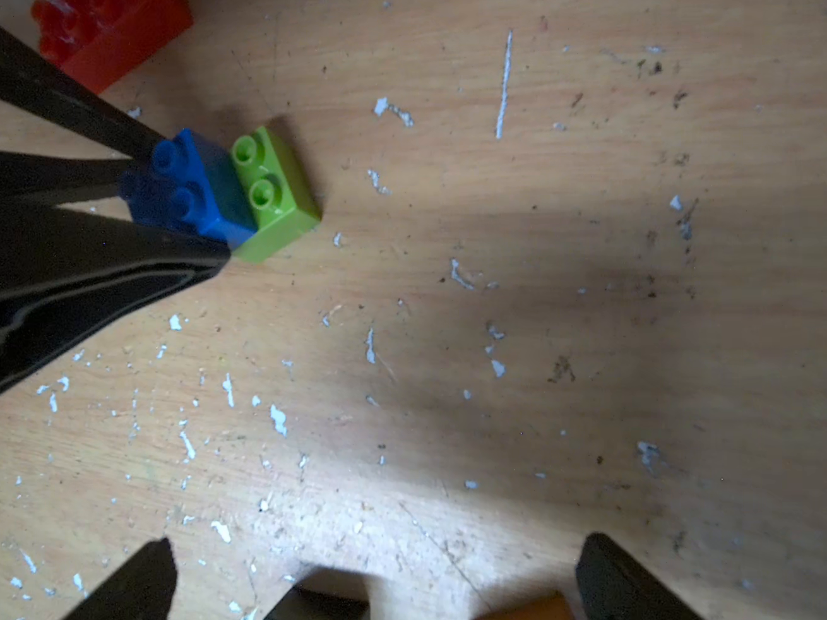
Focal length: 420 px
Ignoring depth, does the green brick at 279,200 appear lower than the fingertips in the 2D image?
No.

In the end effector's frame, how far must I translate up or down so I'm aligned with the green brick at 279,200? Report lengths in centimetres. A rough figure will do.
6 cm up.

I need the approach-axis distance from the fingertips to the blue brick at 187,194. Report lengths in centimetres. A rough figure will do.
Roughly 7 cm.

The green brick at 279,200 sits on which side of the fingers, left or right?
Left.

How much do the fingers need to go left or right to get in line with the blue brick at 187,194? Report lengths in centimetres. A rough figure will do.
6 cm to the left.

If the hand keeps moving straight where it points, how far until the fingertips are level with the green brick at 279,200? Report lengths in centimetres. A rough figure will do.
Roughly 8 cm.

